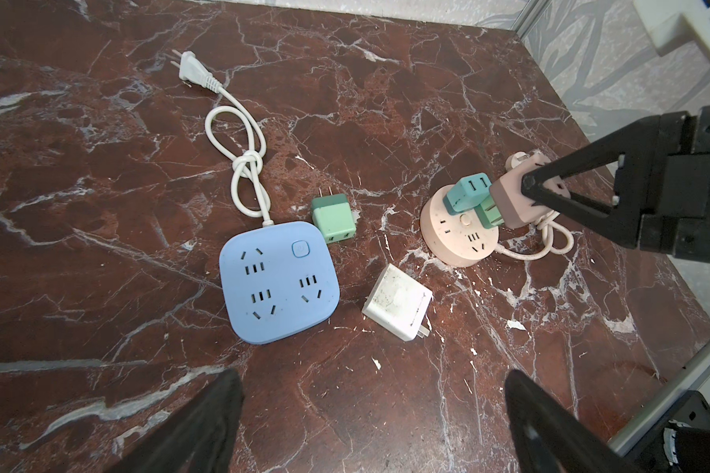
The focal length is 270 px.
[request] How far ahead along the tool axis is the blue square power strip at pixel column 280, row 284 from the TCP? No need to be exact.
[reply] I'd say 14 cm.
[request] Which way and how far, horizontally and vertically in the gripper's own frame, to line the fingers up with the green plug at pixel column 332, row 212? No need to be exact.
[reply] It's 5 cm to the left and 2 cm down in the gripper's frame.
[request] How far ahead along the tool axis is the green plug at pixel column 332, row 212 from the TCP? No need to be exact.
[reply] I'd say 21 cm.
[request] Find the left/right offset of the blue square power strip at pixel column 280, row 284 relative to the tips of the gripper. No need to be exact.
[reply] From here, 9 cm to the left.
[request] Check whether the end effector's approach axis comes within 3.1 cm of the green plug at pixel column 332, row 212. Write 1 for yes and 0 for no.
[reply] 0
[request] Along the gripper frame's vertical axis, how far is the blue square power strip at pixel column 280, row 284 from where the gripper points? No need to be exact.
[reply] Go 6 cm down.
